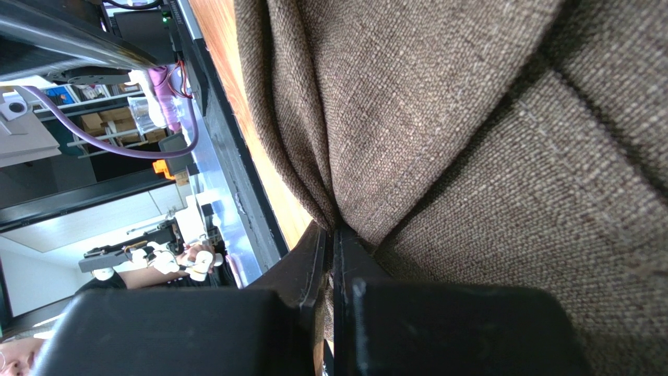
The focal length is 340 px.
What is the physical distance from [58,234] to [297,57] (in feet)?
15.867

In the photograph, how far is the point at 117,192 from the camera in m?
4.245

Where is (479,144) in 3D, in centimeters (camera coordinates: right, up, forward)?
(3.4, 1.0, 7.5)

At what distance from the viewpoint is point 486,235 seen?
8.2 centimetres

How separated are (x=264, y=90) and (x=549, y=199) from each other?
8.7cm

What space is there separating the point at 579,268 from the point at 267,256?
12.93 inches

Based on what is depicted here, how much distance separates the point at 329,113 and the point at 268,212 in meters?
0.233

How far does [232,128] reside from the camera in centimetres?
34.6

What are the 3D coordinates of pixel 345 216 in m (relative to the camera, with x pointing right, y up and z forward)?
(0.006, -0.011, 0.124)

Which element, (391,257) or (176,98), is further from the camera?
(176,98)

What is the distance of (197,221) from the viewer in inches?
41.37

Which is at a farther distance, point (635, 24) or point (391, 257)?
point (391, 257)

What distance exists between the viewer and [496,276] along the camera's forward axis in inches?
3.28

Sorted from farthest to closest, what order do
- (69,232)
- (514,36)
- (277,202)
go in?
(69,232)
(277,202)
(514,36)

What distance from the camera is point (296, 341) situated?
55mm

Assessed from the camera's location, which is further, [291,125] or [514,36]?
[291,125]

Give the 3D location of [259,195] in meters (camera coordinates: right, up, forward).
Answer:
(-0.069, -0.008, 0.329)

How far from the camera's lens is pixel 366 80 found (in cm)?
9.1

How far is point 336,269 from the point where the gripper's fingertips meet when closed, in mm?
59

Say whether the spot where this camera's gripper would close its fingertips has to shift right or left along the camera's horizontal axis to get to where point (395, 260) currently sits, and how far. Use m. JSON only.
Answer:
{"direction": "right", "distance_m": 0.023}

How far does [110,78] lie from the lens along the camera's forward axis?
372 millimetres

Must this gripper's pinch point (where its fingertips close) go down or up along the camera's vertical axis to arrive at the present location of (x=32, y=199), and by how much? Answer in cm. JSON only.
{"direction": "down", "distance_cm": 12.7}

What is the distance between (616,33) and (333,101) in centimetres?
6.7

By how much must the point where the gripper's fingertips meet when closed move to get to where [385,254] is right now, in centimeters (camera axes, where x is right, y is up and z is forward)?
(2.1, -0.7, -2.8)

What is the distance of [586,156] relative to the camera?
0.057 metres

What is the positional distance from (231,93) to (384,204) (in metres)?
0.231

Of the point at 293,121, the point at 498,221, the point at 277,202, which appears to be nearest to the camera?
the point at 498,221
